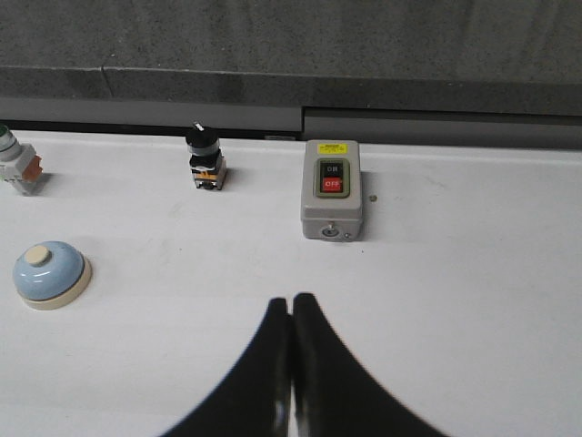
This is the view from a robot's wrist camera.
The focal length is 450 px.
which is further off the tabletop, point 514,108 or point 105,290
point 514,108
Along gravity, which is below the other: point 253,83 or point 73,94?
point 73,94
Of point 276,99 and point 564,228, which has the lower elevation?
point 564,228
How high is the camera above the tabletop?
35.9 centimeters
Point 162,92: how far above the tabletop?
6.8 centimeters
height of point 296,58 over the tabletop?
9.6 centimeters
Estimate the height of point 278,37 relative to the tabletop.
9.5 centimeters
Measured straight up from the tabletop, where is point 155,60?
9.6 centimeters
